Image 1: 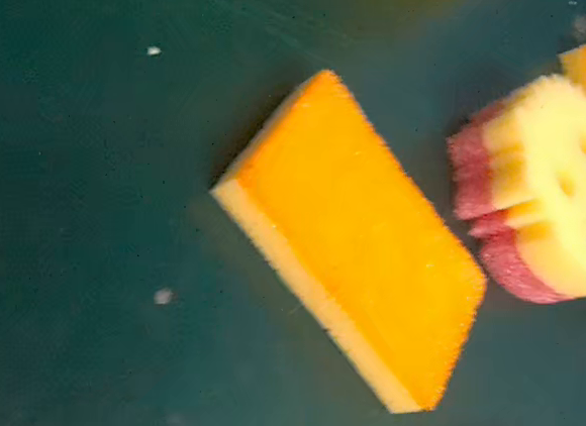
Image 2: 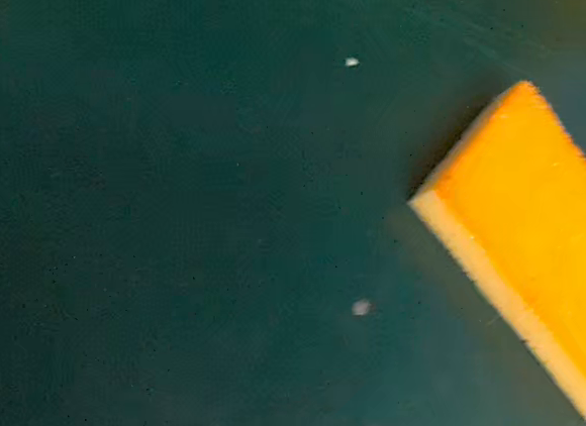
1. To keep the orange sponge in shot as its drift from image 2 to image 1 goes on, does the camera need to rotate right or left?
left
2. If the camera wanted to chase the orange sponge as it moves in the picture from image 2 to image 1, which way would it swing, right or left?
left
